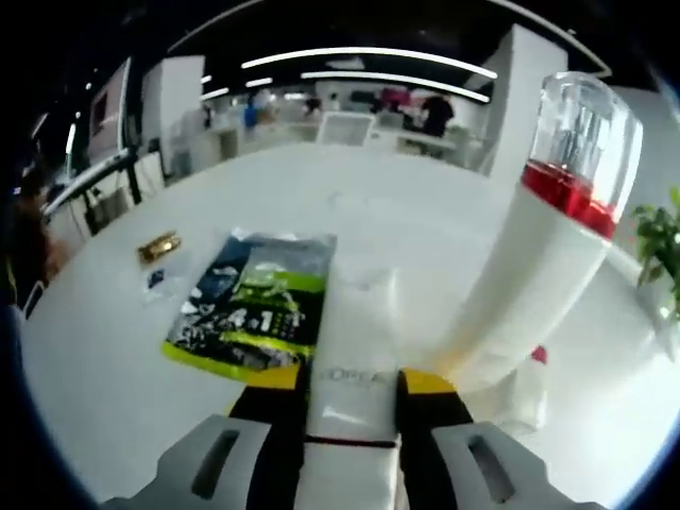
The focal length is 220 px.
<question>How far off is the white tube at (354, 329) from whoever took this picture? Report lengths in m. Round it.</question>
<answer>Roughly 0.12m from the viewpoint.</answer>
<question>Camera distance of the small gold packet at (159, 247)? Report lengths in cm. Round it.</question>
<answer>Its depth is about 20cm.</answer>
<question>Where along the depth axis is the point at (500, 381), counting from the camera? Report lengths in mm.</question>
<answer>That's 105mm.</answer>
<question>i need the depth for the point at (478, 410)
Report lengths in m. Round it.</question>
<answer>Depth: 0.10m.</answer>
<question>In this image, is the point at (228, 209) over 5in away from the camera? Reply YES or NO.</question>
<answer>YES</answer>
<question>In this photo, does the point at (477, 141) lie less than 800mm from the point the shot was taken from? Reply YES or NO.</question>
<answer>NO</answer>
